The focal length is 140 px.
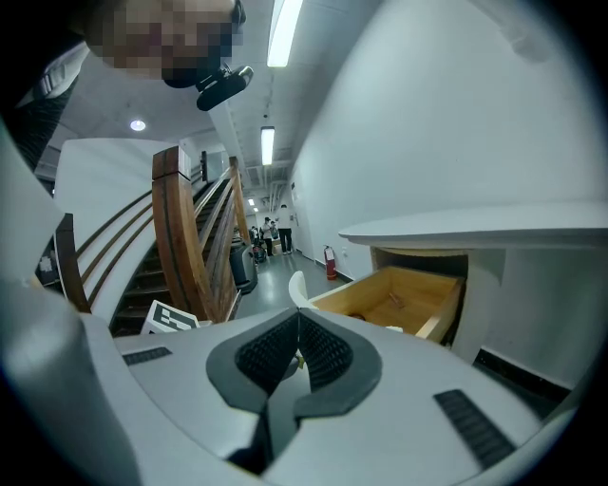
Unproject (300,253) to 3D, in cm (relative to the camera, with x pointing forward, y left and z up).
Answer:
(416.4, 10.0, -40.3)

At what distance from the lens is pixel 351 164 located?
46.93 inches

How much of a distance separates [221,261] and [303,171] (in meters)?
2.046

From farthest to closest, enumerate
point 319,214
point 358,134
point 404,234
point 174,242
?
1. point 319,214
2. point 358,134
3. point 174,242
4. point 404,234

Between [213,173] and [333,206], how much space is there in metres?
6.653

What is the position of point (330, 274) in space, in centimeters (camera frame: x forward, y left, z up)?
(199.0, -37.1, -49.5)

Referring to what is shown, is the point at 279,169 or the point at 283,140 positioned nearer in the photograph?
the point at 283,140

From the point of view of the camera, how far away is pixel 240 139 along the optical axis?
7.354 ft

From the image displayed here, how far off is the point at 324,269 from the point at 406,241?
2398 mm

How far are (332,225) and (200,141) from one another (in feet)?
21.435

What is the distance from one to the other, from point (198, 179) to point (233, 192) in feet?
8.824

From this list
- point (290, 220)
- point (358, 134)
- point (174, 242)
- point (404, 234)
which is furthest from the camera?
point (290, 220)

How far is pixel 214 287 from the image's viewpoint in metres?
1.094

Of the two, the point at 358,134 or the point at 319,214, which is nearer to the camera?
the point at 358,134

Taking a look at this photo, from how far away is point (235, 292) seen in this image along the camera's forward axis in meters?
1.649

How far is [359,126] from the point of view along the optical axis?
94.1cm

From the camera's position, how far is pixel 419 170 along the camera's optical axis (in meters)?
0.614

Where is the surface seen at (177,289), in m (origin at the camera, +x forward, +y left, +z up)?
(0.550, 0.627, -0.247)

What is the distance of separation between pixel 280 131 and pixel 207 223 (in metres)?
2.319

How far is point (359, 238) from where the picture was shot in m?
0.285

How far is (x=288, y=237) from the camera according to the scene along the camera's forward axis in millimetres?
4389

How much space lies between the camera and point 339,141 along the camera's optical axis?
1271mm

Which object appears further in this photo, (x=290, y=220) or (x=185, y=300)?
(x=290, y=220)
